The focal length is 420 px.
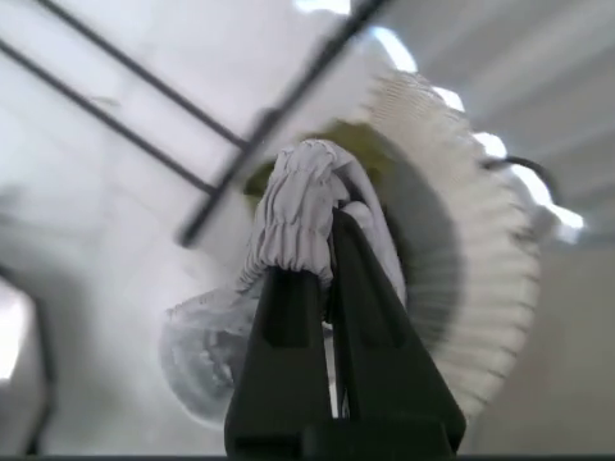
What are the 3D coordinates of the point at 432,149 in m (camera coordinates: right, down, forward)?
(0.225, -0.148, 0.766)

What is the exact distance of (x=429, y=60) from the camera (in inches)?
47.72

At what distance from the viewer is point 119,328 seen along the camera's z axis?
2.686 ft

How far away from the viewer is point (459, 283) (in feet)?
2.628

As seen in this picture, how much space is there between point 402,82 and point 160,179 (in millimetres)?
548

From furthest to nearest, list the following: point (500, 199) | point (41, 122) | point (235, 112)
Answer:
point (235, 112), point (41, 122), point (500, 199)

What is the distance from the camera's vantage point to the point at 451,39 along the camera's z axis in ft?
3.687

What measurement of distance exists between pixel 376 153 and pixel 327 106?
2.135 ft

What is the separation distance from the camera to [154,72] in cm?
94.8

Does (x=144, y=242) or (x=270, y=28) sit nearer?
(x=144, y=242)

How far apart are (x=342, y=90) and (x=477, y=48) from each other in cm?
36.6

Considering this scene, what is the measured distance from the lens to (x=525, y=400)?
1074mm

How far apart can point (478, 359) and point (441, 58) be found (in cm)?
86.6

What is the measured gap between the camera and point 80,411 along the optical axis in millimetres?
758

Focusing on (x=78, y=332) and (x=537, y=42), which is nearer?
(x=78, y=332)

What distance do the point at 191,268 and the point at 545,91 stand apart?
39.52 inches

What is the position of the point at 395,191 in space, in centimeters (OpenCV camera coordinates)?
(18.5, -8.3, 89.4)

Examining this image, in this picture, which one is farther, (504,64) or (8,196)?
(504,64)

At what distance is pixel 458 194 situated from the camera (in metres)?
0.774

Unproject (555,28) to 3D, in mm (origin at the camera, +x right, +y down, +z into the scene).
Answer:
(577, -472, 993)

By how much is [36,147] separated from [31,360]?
1.568ft

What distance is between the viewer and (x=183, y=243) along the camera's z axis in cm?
90.4

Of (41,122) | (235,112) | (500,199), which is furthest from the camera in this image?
(235,112)
